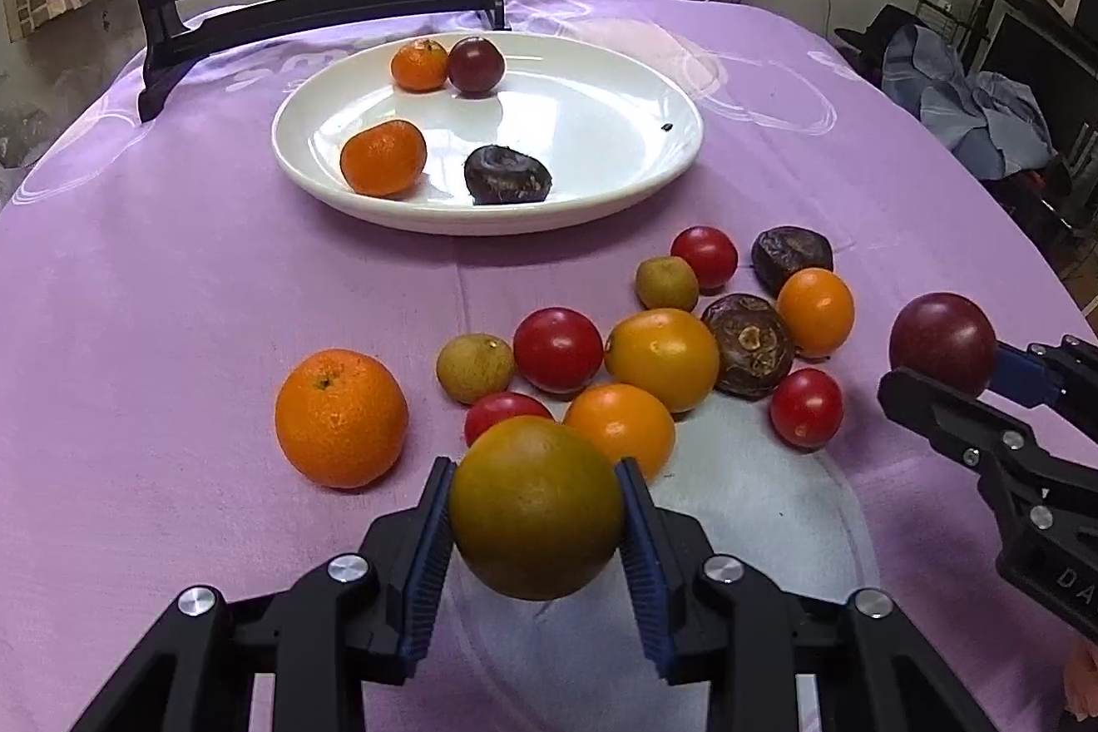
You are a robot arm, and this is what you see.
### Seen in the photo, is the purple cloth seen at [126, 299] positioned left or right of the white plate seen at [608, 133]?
left

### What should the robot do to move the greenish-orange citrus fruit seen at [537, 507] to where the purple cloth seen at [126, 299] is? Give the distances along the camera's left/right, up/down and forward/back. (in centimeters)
left by 21.3, up by 5.5 and forward by 11.0

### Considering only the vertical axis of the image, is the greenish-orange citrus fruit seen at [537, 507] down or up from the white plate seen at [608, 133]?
down

